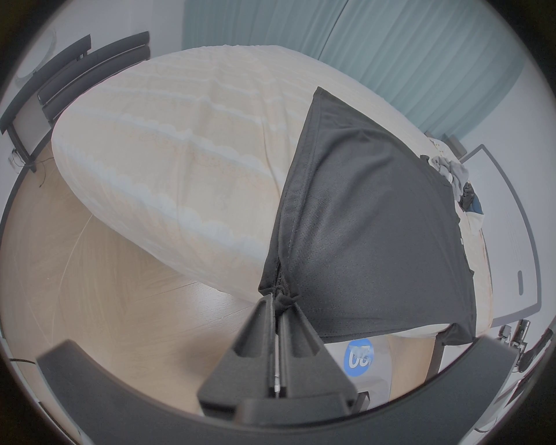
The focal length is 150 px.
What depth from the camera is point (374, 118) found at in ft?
1.164

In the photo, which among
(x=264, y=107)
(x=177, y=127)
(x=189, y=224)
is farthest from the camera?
(x=264, y=107)

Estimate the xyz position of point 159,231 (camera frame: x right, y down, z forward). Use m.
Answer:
(-0.109, 0.008, 0.118)

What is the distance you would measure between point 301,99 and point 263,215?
26.9 cm

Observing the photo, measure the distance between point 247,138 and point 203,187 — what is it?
3.19 inches

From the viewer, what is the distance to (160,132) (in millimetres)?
127

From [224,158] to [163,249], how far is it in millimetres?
124

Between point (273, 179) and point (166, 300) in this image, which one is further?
point (166, 300)

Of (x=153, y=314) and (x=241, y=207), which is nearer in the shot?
(x=241, y=207)

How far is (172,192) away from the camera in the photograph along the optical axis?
11.3 cm

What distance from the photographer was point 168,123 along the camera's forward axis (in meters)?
0.134

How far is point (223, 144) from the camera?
0.471 ft

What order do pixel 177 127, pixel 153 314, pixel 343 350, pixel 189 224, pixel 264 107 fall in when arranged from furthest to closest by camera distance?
pixel 153 314
pixel 343 350
pixel 264 107
pixel 177 127
pixel 189 224

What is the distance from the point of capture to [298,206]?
0.454 ft

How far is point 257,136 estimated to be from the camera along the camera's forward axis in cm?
16.2

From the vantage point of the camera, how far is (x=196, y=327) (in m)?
0.386

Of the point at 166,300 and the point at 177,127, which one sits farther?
the point at 166,300

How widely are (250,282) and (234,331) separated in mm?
441

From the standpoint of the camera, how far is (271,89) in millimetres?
221

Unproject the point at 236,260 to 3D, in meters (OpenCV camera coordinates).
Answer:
(-0.034, 0.032, 0.121)

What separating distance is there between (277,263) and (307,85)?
1.430 ft

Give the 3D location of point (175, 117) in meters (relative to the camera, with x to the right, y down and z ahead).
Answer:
(-0.126, -0.130, 0.140)

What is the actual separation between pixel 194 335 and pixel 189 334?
0.060 feet
